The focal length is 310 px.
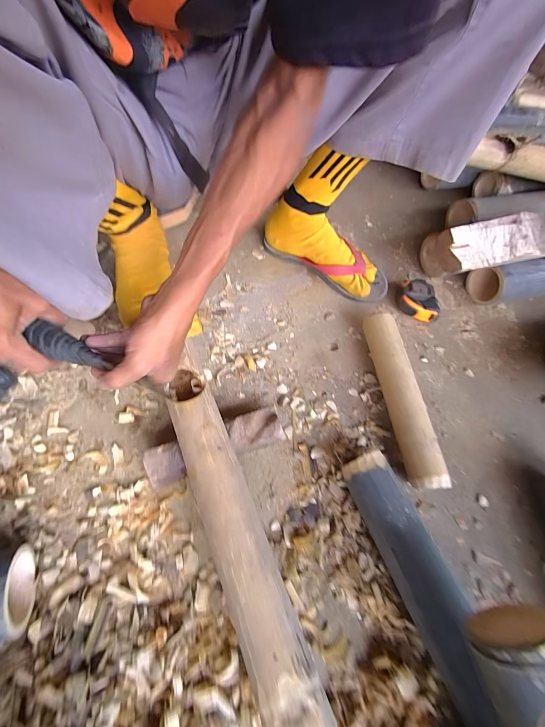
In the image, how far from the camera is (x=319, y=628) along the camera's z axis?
0.322 meters

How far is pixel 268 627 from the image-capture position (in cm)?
25.8

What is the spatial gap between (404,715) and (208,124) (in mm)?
633

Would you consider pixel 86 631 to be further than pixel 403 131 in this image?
No

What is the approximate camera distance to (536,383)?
47.5cm

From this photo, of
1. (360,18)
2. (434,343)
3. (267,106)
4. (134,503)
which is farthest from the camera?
(434,343)

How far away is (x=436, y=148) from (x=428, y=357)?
278 millimetres

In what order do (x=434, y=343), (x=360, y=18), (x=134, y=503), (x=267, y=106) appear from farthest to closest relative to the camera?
(x=434, y=343) → (x=134, y=503) → (x=267, y=106) → (x=360, y=18)

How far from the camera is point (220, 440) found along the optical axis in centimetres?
33.9

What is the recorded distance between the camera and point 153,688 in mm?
282

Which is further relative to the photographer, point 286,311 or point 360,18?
point 286,311

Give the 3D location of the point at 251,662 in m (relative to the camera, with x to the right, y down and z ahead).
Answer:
(-0.017, 0.240, 0.253)

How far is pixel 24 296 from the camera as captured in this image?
283mm

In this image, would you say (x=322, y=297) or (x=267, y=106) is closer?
(x=267, y=106)

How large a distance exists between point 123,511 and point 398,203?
2.473ft

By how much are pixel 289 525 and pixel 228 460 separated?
11.7 cm

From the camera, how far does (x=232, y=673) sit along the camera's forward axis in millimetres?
297

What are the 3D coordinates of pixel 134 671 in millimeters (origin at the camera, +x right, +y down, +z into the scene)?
(-128, 284, 290)

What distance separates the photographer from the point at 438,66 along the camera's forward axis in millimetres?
310

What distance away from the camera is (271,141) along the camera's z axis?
0.275 m

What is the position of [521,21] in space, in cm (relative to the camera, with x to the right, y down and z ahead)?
(22.6, -31.0, 28.6)

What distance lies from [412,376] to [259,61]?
40.4 centimetres

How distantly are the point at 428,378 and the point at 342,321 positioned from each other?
157 mm
